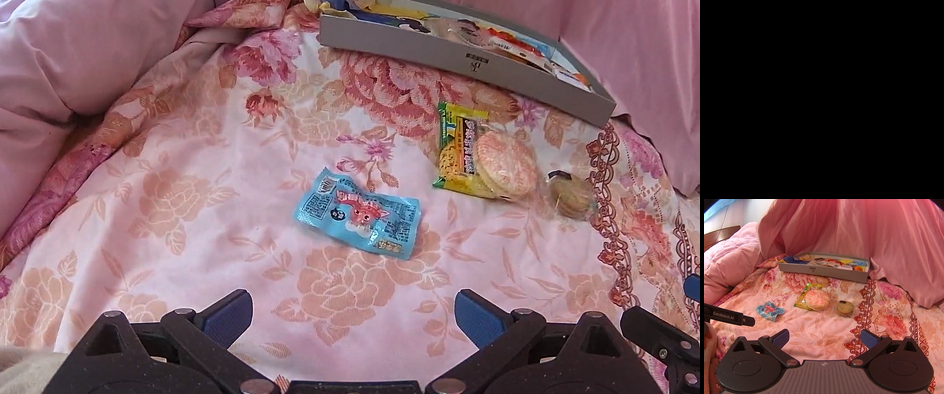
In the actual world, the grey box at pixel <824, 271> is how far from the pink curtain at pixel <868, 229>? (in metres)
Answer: 0.352 metres
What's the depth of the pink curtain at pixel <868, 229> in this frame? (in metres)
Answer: 0.429 metres
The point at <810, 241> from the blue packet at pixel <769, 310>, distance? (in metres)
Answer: 0.515 metres
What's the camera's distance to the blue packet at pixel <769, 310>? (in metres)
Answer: 0.303 metres
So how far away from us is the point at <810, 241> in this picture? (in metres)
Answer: 0.610 metres
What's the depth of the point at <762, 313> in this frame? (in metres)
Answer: 0.295 metres
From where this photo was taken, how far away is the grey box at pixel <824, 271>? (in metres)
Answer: 0.353 metres
